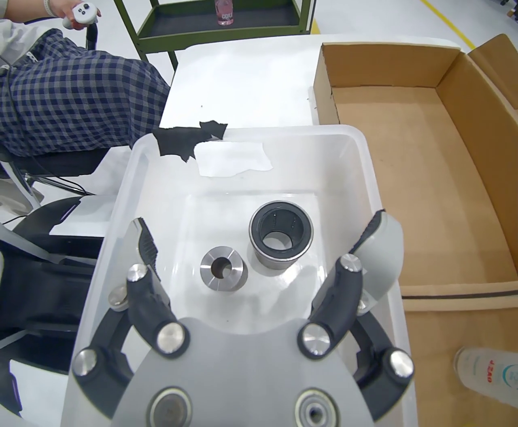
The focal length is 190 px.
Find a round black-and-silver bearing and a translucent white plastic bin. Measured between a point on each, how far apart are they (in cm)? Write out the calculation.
Round black-and-silver bearing: pixel (286, 218), depth ≈ 17.8 cm
Translucent white plastic bin: pixel (322, 169), depth ≈ 20.1 cm
Gap across the image ≈ 6.6 cm
Depth gap = 20.1 - 17.8 = 2.3 cm
Distance = √(gap across the image² + depth gap²) = √(6.6² + 2.3²) = 7.0 cm
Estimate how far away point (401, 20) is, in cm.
150.3
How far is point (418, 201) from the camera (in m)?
0.223
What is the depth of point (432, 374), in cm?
15.8
